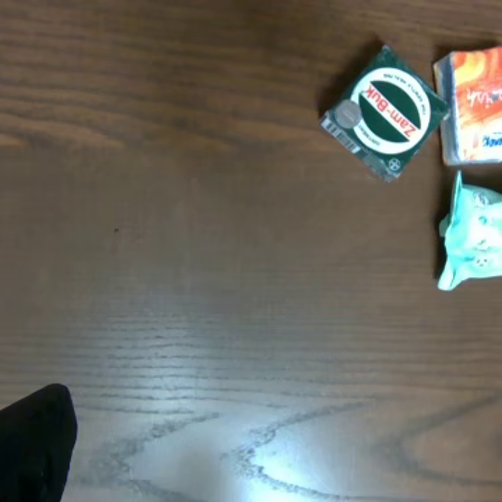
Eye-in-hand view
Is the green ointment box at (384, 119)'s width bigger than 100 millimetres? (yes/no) No
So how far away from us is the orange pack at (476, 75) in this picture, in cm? 30 centimetres
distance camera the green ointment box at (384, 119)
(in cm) 30 centimetres
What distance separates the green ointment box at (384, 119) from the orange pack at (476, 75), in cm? 7 centimetres
